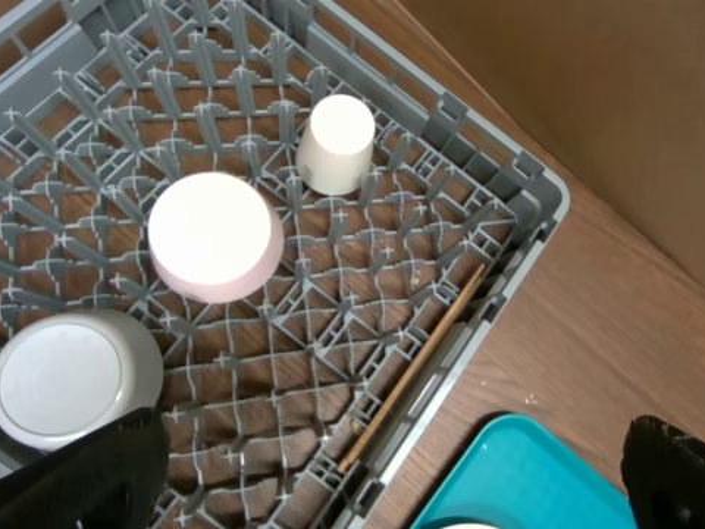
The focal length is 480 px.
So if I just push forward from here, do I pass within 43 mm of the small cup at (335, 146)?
No
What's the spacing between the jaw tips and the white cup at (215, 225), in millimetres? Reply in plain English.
Estimated at 348 mm.
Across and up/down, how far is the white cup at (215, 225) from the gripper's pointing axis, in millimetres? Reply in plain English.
The sideways and vertical offset from the gripper's axis to the white cup at (215, 225) is 153 mm to the left and 74 mm down.
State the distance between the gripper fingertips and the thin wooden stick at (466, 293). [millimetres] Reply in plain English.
Roughly 419 mm.
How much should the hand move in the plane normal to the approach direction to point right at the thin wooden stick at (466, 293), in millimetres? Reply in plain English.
Move 73 mm to the right and 177 mm down.
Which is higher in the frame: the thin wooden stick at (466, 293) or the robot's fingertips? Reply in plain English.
The thin wooden stick at (466, 293) is higher in the frame.
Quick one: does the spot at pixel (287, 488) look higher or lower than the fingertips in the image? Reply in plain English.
In the image, the spot at pixel (287, 488) appears lower than the fingertips.
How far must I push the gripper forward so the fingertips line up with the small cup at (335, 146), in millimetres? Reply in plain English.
350 mm in the pointing direction.
